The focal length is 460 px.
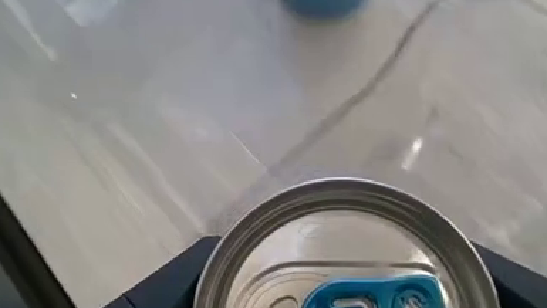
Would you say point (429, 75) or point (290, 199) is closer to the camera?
point (290, 199)

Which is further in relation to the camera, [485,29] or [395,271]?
[485,29]

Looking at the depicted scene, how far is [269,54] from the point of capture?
12.57 inches

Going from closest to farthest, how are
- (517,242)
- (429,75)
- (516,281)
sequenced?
(516,281), (517,242), (429,75)

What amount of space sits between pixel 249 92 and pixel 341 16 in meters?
0.082

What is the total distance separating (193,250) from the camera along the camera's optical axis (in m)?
0.095

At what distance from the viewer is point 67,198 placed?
0.297 metres

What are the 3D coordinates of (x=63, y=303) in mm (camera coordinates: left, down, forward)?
(125, 89, 272)

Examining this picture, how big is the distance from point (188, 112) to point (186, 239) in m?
0.085

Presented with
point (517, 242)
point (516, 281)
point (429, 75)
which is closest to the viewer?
point (516, 281)

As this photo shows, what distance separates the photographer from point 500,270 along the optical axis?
8.3 cm

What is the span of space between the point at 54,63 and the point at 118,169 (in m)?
0.100

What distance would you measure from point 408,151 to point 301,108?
2.88 inches

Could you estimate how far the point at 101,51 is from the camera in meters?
0.334

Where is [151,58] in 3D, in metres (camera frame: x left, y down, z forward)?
(0.085, -0.066, 0.328)

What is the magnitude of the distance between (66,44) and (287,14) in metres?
0.161

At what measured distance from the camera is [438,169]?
0.278 meters

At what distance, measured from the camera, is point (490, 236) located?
26.0cm

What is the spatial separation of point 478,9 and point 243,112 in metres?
0.176

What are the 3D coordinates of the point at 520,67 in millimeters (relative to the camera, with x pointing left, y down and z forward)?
(-161, -56, 297)

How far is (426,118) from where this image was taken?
29.1 cm

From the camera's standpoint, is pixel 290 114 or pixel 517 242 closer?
pixel 517 242

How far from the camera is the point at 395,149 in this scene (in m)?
0.285
